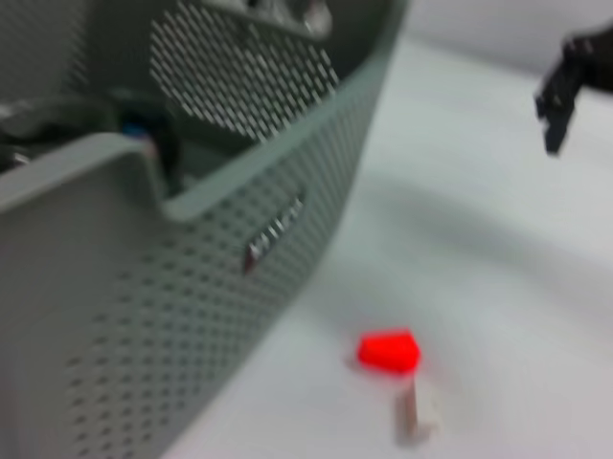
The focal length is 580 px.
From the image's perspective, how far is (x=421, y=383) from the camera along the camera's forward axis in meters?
0.330

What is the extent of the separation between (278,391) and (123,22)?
30.7 centimetres

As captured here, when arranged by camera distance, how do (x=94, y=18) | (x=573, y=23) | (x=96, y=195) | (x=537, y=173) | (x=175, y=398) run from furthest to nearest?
(x=573, y=23) > (x=537, y=173) > (x=94, y=18) > (x=175, y=398) > (x=96, y=195)

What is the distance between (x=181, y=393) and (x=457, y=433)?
154mm

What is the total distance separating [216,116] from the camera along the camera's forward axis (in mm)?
478

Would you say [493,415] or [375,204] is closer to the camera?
[493,415]

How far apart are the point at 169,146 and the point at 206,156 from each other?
0.038 m

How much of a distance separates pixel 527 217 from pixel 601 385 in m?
0.175

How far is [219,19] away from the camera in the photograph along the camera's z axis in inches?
17.32

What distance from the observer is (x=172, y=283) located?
207 millimetres

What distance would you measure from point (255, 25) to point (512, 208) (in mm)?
264

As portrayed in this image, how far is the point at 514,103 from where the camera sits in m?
0.698

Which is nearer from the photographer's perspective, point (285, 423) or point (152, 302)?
point (152, 302)

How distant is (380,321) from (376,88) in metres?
0.146

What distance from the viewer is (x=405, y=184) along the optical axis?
0.512m

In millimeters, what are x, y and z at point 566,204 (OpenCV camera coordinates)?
(237, -26, 525)

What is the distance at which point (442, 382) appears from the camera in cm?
34.4

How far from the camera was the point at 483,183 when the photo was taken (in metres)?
0.534

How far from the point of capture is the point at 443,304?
0.395 meters

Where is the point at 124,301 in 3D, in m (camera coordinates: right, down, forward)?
(-0.056, 0.022, 0.186)

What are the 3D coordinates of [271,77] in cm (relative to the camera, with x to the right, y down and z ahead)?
(-2.2, -11.8, 44.3)

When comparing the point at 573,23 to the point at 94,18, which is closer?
the point at 94,18

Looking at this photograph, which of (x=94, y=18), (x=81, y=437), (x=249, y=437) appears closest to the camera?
(x=81, y=437)
